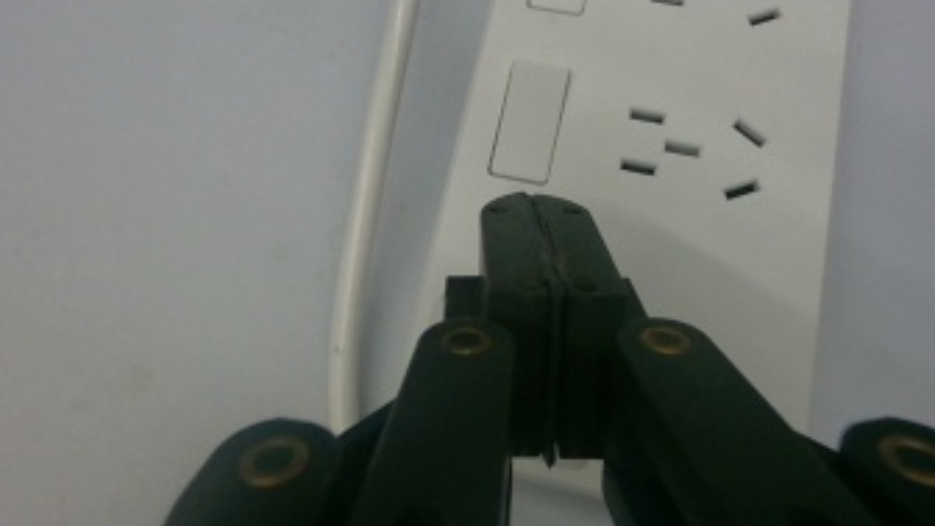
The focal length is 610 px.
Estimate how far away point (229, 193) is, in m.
0.170
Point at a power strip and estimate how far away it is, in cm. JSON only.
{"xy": [652, 107], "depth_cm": 13.9}
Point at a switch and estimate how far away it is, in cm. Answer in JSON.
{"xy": [538, 82], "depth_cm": 14.2}
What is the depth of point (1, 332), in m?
0.166
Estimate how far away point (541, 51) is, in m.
0.145
